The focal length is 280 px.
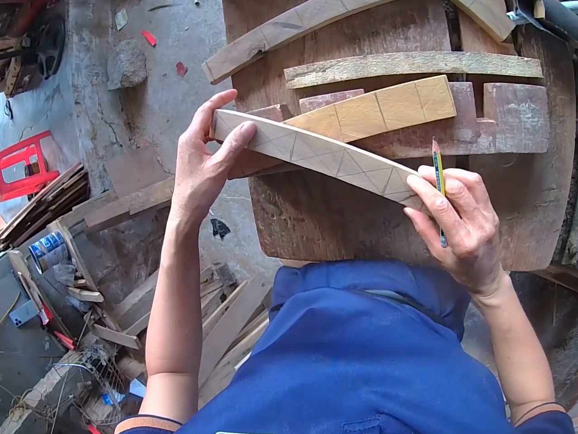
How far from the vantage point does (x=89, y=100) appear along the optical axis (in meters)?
1.201

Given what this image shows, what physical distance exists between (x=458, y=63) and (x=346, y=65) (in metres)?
0.127

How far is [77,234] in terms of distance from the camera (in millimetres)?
1225

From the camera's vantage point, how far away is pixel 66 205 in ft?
3.667

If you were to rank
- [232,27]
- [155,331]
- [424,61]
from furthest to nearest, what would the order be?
1. [232,27]
2. [155,331]
3. [424,61]

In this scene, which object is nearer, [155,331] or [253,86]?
[155,331]

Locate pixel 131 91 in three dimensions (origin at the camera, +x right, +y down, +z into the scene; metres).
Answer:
(-0.948, -0.779, 1.373)

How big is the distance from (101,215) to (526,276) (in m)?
2.232

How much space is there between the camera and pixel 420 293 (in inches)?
12.03

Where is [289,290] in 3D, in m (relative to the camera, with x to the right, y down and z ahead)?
(0.001, 0.102, 0.378)

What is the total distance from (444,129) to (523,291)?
1.487 meters

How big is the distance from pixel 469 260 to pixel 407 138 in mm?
139

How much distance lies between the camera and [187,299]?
0.297 meters

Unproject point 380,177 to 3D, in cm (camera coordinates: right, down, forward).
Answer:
(9.0, -4.1, 26.5)

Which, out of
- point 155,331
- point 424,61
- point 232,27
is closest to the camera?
point 424,61

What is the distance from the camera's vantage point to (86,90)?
117.6 centimetres

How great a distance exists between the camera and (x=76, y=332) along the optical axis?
931 millimetres

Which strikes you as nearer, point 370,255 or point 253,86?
point 253,86

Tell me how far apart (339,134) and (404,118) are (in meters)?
0.071

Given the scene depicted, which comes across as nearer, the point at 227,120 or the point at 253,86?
the point at 227,120

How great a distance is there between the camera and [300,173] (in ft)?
1.211

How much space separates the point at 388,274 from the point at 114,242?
165.3cm

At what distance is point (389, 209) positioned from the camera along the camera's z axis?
346mm
